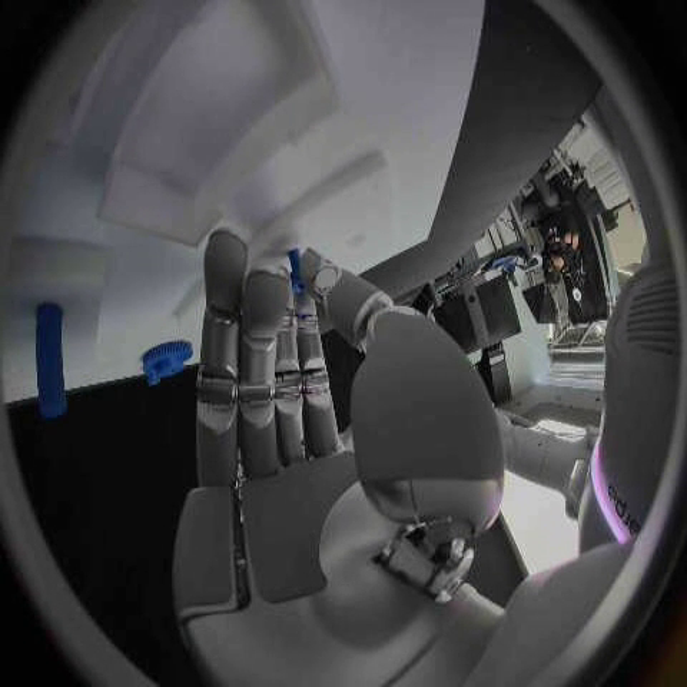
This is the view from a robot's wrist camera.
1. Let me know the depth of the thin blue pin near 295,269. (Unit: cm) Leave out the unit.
11.7
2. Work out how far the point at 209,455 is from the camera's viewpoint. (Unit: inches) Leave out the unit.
2.6
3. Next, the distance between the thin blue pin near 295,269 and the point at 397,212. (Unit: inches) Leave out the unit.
3.6
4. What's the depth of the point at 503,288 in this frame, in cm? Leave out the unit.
84.8
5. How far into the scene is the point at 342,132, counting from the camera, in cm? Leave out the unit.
6.5
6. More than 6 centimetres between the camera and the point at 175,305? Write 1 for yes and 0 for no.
1
